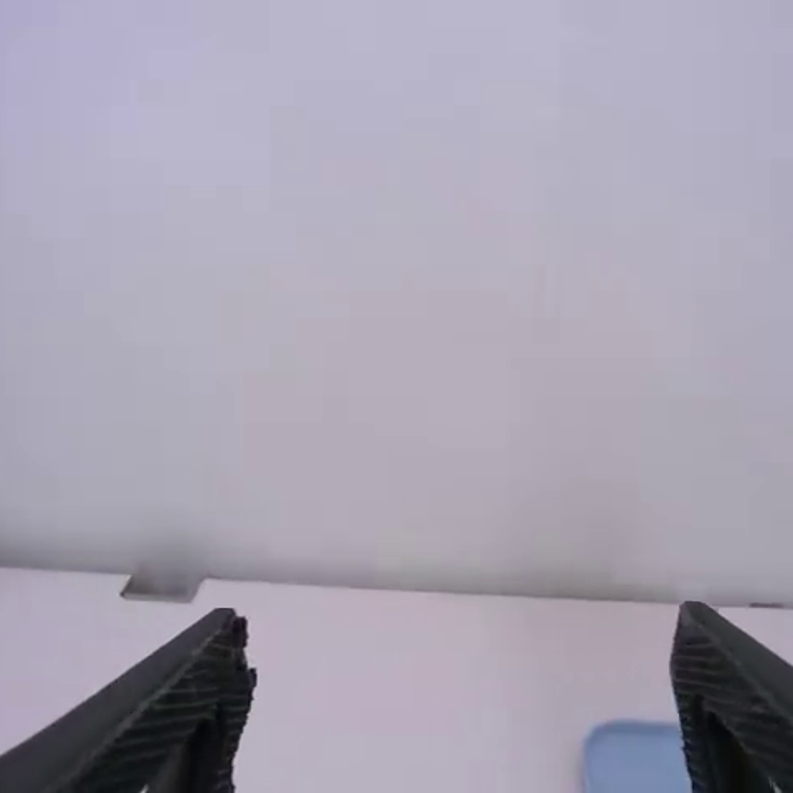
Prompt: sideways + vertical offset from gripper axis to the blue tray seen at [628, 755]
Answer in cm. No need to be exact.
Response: right by 12 / down by 36

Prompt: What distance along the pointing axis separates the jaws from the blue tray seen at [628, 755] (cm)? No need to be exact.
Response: 24

